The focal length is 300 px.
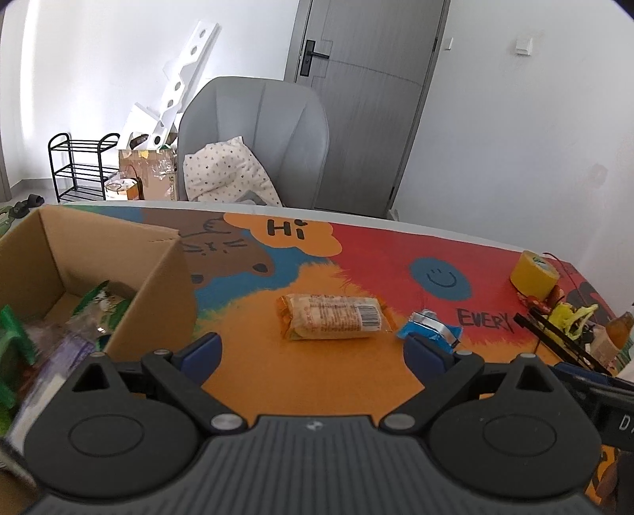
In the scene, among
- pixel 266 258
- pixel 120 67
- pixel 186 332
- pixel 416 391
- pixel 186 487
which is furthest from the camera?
pixel 120 67

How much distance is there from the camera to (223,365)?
8.70 inches

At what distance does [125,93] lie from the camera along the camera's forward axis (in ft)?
4.488

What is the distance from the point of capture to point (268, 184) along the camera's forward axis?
88.2 centimetres

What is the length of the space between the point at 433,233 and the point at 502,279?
14.2cm

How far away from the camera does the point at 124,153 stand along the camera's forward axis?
1.355 metres

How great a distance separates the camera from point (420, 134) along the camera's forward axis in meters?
1.645

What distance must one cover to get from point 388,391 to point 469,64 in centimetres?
158.3

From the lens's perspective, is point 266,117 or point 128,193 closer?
point 266,117

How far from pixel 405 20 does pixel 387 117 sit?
0.681 metres

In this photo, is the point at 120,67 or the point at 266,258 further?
the point at 120,67

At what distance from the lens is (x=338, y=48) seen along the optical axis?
4.514 ft

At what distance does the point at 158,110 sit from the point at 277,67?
2.480ft

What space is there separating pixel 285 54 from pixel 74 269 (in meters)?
1.714

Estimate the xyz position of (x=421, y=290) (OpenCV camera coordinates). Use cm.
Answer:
(13.3, 3.0, 34.5)

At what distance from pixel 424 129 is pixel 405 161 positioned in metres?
0.289

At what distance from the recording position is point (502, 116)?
2.963 feet

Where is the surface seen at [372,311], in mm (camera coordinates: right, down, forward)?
(54, 42, 265)

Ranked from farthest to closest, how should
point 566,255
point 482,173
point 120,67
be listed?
point 120,67
point 482,173
point 566,255

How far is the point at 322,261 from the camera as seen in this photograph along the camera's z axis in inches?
13.99

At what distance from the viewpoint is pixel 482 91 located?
3.318ft

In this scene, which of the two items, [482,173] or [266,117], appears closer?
[266,117]

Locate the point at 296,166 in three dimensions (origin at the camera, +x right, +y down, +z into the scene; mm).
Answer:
(-53, -306, 879)
